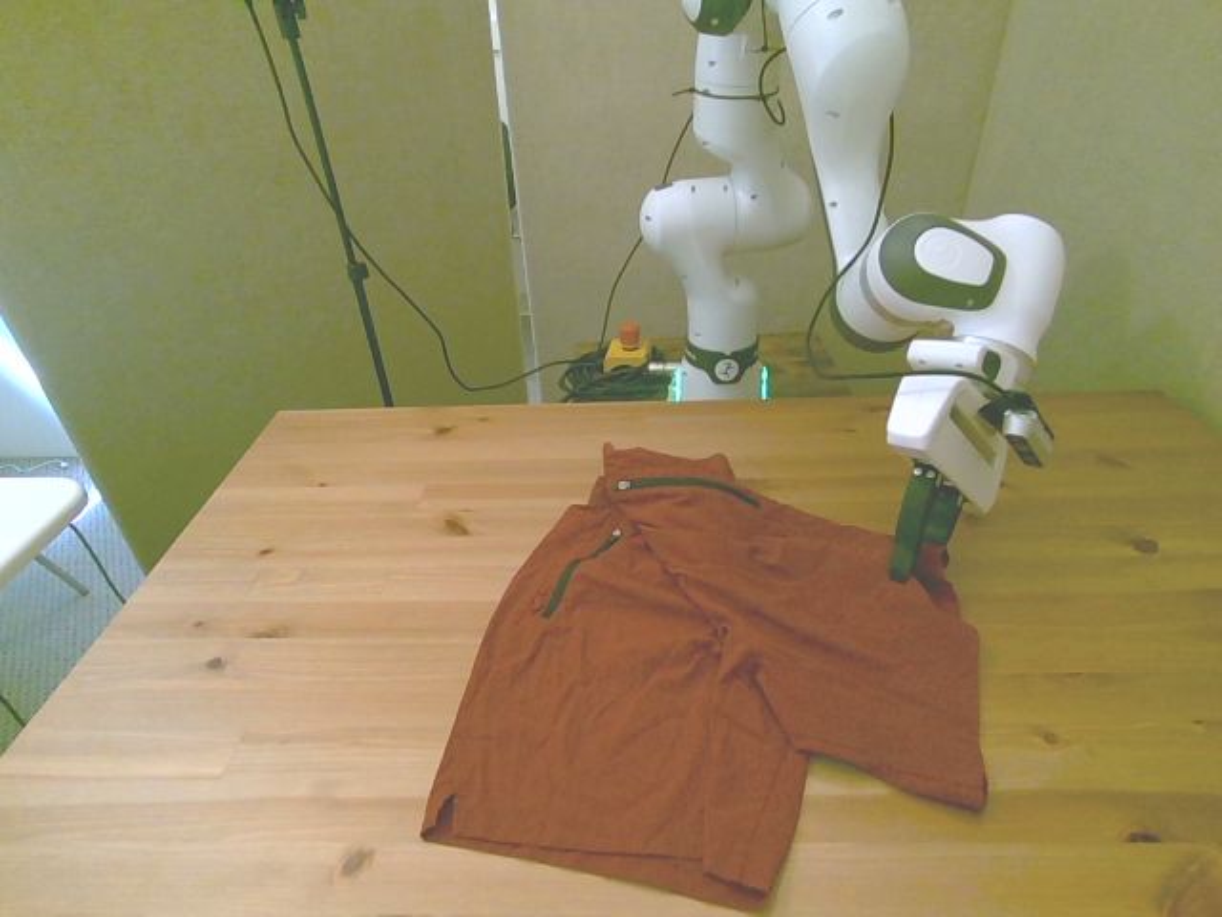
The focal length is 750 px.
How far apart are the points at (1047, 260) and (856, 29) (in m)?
0.267
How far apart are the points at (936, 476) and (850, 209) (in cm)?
30.7
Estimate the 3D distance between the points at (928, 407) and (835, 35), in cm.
35.4
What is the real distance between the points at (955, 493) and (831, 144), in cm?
36.7
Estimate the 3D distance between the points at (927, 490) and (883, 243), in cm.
22.2
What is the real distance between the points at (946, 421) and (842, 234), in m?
0.263
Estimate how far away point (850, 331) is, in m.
0.774
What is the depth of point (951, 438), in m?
0.634
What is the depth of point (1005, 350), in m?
0.649
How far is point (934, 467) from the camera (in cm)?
64.1
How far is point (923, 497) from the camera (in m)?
0.645
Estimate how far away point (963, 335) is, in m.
0.668
